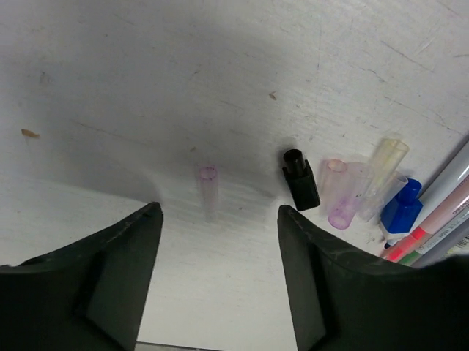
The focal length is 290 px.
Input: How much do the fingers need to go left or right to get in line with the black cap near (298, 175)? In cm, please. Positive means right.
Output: 3.8
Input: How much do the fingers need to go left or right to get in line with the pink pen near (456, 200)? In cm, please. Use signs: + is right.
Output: 13.0
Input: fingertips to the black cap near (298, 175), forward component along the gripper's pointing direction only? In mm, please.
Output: 6
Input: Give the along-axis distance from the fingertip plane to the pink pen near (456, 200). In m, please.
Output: 0.008
